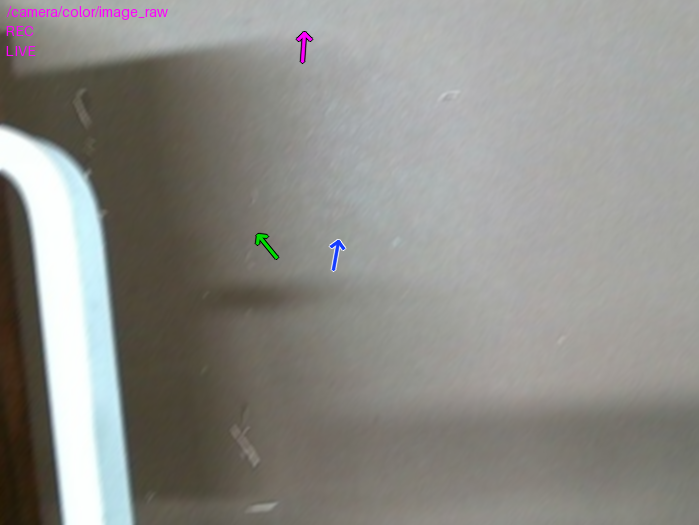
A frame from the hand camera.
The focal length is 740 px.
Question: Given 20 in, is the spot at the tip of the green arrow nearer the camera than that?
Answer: yes

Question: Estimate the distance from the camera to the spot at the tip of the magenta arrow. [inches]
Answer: 10.7 in

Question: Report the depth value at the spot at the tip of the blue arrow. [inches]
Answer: 10.7 in

